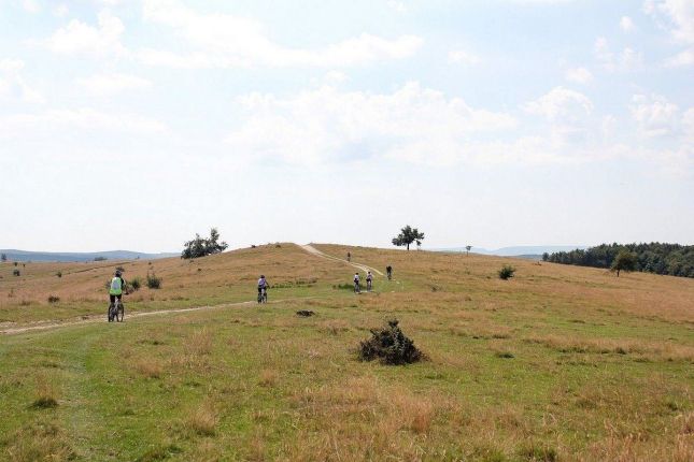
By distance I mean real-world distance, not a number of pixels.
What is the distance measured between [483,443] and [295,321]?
2140 centimetres

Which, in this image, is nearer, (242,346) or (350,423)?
(350,423)

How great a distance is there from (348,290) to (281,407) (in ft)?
142

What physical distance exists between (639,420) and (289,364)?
422 inches

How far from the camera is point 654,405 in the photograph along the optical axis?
49.5 ft

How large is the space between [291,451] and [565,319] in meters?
33.8

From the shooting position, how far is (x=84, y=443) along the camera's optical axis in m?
10.4

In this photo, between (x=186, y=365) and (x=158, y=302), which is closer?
(x=186, y=365)

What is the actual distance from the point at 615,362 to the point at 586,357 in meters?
1.13

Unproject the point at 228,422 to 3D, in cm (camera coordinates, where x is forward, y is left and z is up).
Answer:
(1229, 265, -430)

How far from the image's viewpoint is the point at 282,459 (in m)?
9.50

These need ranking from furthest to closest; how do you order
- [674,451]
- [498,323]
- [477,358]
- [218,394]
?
[498,323] → [477,358] → [218,394] → [674,451]

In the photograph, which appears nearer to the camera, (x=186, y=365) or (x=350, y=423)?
(x=350, y=423)

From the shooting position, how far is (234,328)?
28594mm

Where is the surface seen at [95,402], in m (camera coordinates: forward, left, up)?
(13.36, 6.13, -4.18)

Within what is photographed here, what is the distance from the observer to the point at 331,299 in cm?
4688

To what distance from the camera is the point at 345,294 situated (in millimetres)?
51406

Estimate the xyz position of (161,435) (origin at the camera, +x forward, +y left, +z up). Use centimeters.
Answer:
(1103, 372, -412)

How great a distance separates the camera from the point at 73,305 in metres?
37.6

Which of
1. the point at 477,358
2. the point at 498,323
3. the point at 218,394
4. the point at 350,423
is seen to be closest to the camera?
the point at 350,423

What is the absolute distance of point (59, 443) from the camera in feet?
32.8

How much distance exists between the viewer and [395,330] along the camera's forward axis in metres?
22.2

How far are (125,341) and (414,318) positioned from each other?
1854cm
